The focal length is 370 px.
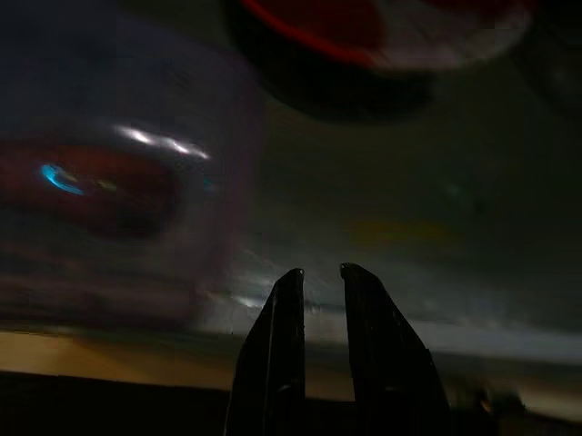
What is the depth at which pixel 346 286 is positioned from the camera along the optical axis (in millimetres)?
93

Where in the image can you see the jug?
(118, 183)

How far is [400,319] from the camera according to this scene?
0.085m
